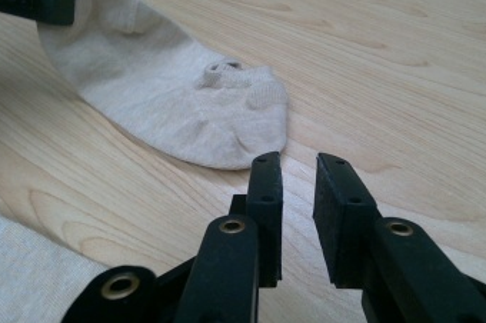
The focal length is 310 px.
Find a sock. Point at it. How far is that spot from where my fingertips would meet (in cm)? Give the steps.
Where the fingertips would meet: at (297, 186), depth ≈ 11.2 cm
Sock: at (202, 107), depth ≈ 18.7 cm
Forward = object depth − fingertip depth = 18.7 − 11.2 = 7.5 cm
Right of the fingertips ≈ -5.1 cm
Down from the fingertips ≈ -4.3 cm
Straight-line distance = √(forward² + right² + down²) = √(7.5² + (-5.1)² + (-4.3)²) = 10.0 cm
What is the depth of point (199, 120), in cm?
18.1
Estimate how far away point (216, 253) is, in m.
0.061
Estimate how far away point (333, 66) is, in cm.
21.9
